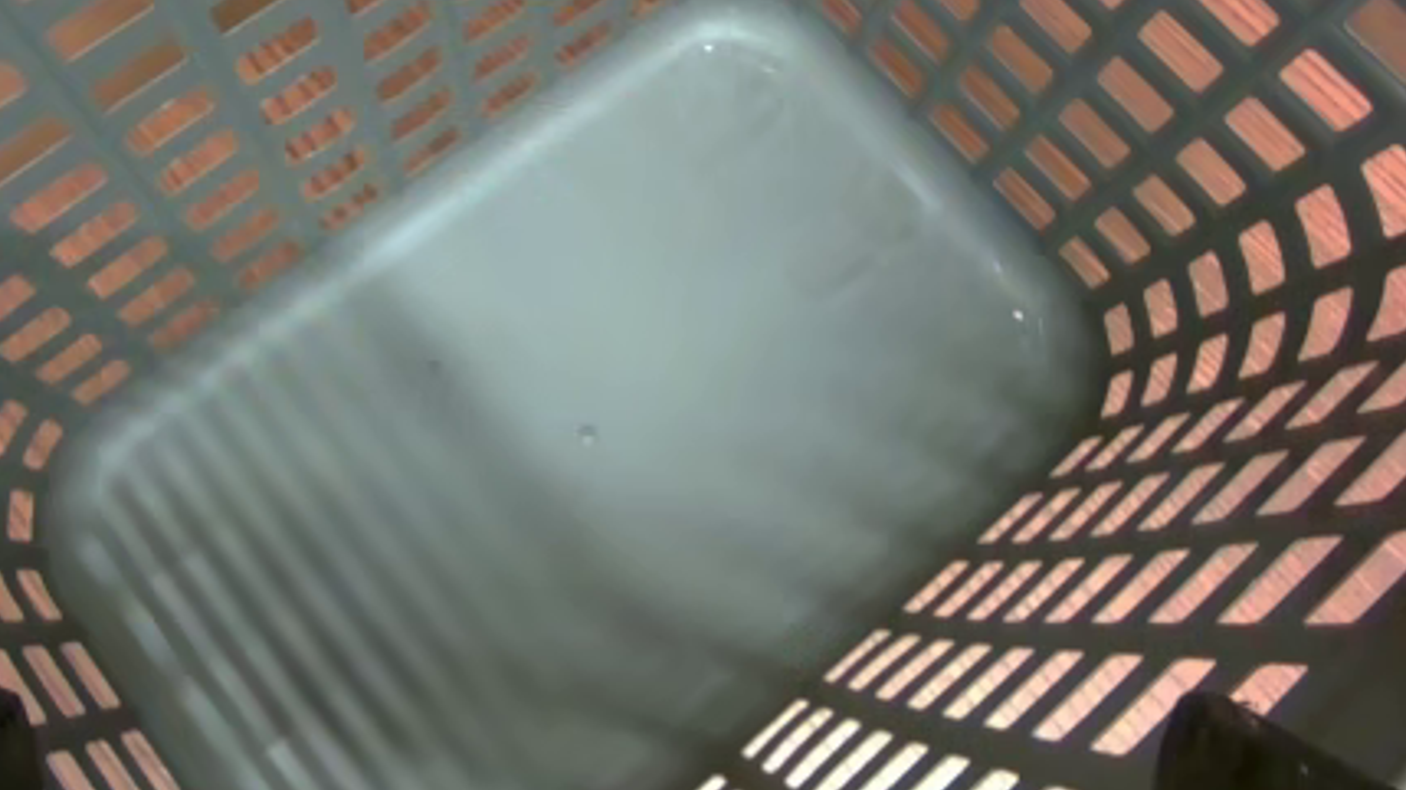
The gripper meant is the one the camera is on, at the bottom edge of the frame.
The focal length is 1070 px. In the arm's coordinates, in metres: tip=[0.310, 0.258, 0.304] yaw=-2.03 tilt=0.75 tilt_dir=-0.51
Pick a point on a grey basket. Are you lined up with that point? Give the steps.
Grey basket: at (1, 50)
Spot straight below the gripper: (530, 708)
Gap right in the image ≈ -0.125 m
Gap up in the image ≈ 0.142 m
Image right, in the arm's axes = (cos(yaw), sin(yaw)) = (cos(-2.03), sin(-2.03)) = (-0.443, -0.896)
Image up, in the arm's axes = (-sin(yaw), cos(yaw)) = (0.896, -0.443)
Move = gap right * image right + gap up * image up = -0.125 * (-0.443, -0.896) + 0.142 * (0.896, -0.443) = (0.183, 0.049) m
Target = tip + move = (0.310, 0.258) + (0.183, 0.049) = (0.493, 0.307) m
Length of the move = sqrt(0.183^2 + 0.049^2) = 0.189 m
Lined up (within 0.02 m)? 0.189 >= 0.02, so no
